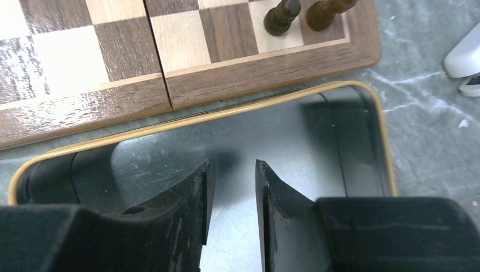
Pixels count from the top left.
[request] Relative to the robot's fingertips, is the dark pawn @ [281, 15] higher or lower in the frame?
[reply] higher
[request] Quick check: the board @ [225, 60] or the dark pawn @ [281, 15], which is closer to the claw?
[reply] board
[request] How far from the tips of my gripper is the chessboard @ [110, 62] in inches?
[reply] 3.6
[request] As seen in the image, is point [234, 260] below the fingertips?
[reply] yes
